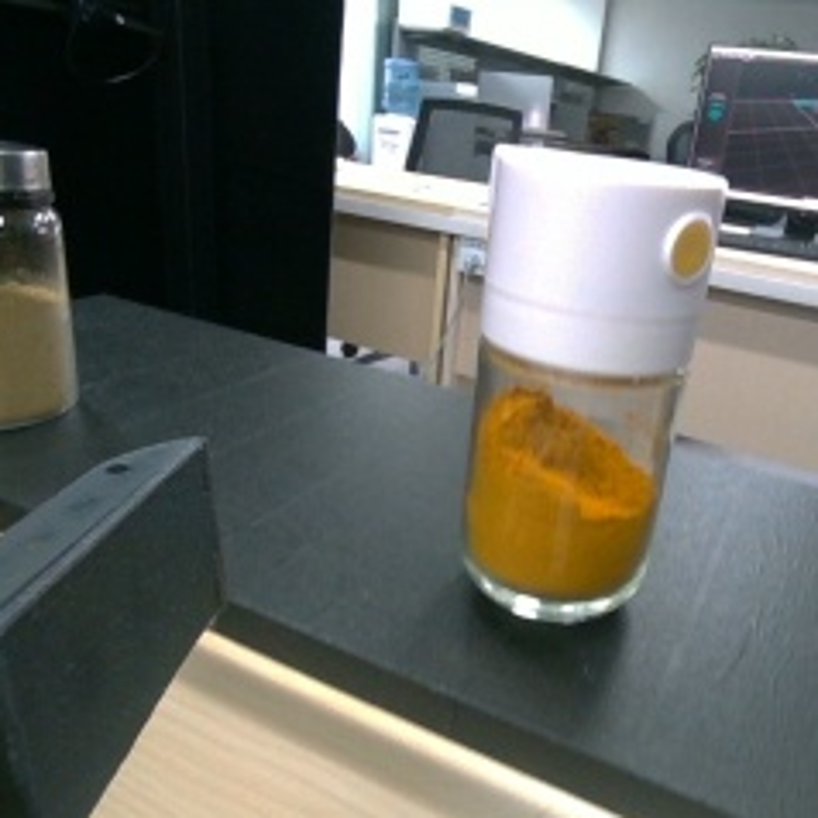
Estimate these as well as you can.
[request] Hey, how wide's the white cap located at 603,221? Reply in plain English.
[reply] Somewhere near 0.060 m.
